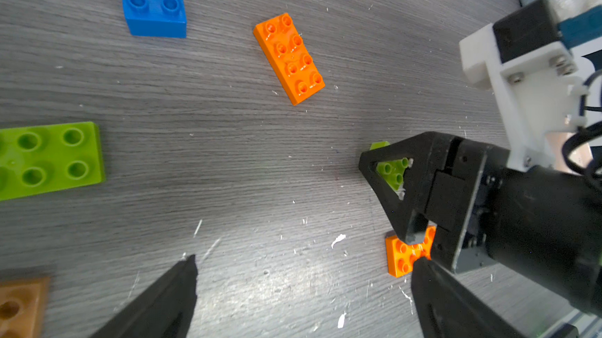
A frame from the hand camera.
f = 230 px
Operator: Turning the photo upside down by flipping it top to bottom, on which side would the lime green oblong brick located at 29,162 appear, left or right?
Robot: left
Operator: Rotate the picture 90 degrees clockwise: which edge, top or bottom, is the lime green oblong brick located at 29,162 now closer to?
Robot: top
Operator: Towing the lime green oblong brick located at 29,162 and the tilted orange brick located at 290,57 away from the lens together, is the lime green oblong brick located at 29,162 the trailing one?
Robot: yes
